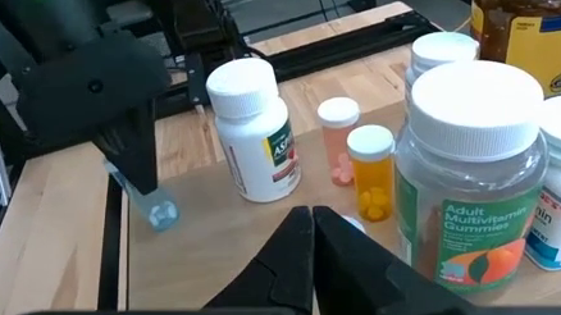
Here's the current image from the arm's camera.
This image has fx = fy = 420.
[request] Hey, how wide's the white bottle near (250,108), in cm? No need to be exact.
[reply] roughly 5 centimetres
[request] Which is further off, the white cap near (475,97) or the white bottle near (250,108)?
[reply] the white bottle
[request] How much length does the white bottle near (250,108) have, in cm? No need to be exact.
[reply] roughly 10 centimetres
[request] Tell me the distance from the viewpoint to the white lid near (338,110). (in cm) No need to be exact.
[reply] roughly 27 centimetres
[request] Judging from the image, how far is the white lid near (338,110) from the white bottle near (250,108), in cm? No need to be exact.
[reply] roughly 6 centimetres
